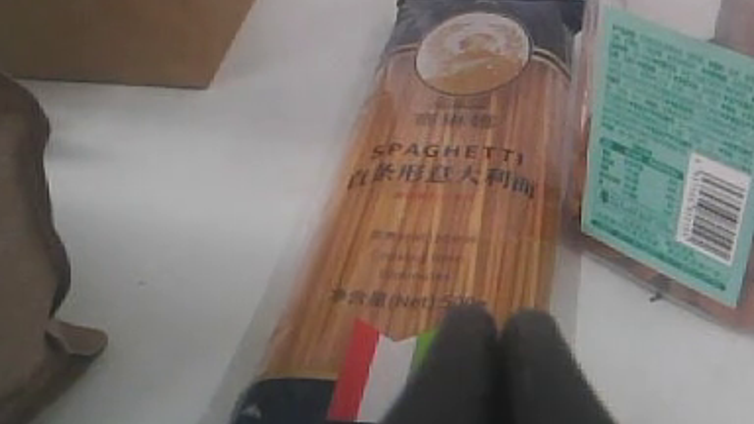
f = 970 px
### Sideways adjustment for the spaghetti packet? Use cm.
2.6 cm left

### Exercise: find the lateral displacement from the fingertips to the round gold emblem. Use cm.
0.8 cm left

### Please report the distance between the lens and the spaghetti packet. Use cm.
33.0 cm

